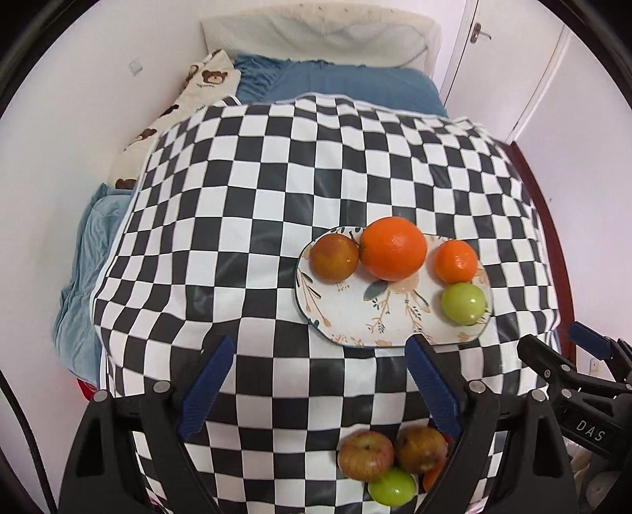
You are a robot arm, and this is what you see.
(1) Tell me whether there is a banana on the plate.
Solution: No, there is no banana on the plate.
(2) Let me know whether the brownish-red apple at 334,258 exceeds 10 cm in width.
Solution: no
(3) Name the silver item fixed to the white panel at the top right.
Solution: It is a door handle.
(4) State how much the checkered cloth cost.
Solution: Can't tell from the photo.
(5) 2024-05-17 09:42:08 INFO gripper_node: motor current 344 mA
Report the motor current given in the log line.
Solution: 344 mA
